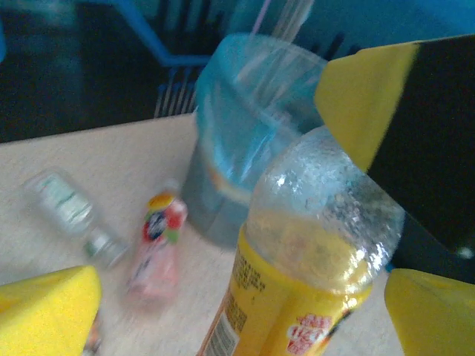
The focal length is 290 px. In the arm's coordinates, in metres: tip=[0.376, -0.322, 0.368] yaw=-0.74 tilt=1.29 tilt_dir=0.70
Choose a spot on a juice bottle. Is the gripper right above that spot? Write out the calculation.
Juice bottle: at (320, 231)
Spot straight below the gripper: below the image
Error right in the image ≈ 0.026 m
Error up in the image ≈ 0.018 m
Image right, in the arm's axes = (cos(yaw), sin(yaw)) = (cos(-0.74), sin(-0.74)) = (0.738, -0.674)
Image up, in the arm's axes = (-sin(yaw), cos(yaw)) = (0.674, 0.738)
Move = error right · image right + error up · image up = 0.026 · (0.738, -0.674) + 0.018 · (0.674, 0.738) = (0.031, -0.004) m
Target = tip + move = (0.376, -0.322) + (0.031, -0.004) = (0.407, -0.326) m
Distance to move = √(0.031² + (-0.004)²) = 0.031 m
Lined up (within 0.02 m)? 0.031 ≥ 0.02, so no
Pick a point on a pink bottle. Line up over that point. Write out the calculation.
Pink bottle: at (152, 282)
Spot straight below the gripper: below the image
Error right in the image ≈ -0.003 m
Error up in the image ≈ 0.123 m
Image right, in the arm's axes = (cos(yaw), sin(yaw)) = (cos(-0.74), sin(-0.74)) = (0.738, -0.674)
Image up, in the arm's axes = (-sin(yaw), cos(yaw)) = (0.674, 0.738)
Move = error right · image right + error up · image up = -0.003 · (0.738, -0.674) + 0.123 · (0.674, 0.738) = (0.081, 0.093) m
Target = tip + move = (0.376, -0.322) + (0.081, 0.093) = (0.457, -0.229) m
Distance to move = √(0.081² + 0.093²) = 0.123 m
Lined up already (within 0.02 m)? 0.123 ≥ 0.02, so no
